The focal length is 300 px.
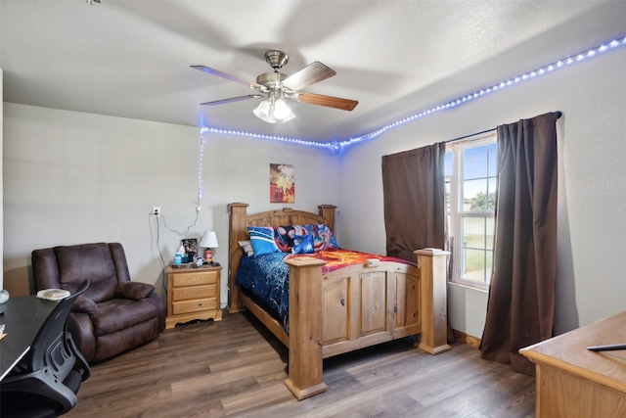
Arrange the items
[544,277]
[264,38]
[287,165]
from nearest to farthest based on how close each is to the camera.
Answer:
[264,38] → [544,277] → [287,165]

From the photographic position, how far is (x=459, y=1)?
61.2 inches

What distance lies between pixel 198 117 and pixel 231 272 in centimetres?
195

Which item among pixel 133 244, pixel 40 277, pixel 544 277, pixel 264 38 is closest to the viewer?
pixel 264 38

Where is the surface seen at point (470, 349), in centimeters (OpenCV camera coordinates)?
(145, 129, 271)

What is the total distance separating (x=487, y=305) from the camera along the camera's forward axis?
2602 mm

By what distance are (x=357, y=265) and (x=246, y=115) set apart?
2073 millimetres

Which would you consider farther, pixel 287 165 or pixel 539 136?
pixel 287 165

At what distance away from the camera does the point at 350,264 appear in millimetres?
2461

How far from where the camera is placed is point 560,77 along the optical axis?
2.21 metres

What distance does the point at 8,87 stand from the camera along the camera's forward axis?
2621 millimetres

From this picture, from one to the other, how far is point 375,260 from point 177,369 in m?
1.83

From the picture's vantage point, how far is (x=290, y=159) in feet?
14.4

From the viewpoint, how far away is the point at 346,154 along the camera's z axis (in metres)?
4.58

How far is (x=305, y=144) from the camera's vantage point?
452 centimetres

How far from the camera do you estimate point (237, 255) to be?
386 centimetres

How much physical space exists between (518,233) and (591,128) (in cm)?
86

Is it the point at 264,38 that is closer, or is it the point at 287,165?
the point at 264,38

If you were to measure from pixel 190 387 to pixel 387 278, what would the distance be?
1755mm

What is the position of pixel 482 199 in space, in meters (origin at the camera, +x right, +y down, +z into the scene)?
(1.61, -0.09, 2.82)

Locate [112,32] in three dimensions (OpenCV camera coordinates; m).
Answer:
(-1.24, -1.09, 1.83)

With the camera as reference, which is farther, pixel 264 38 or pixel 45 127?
pixel 45 127

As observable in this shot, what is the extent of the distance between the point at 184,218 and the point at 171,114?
49.5 inches
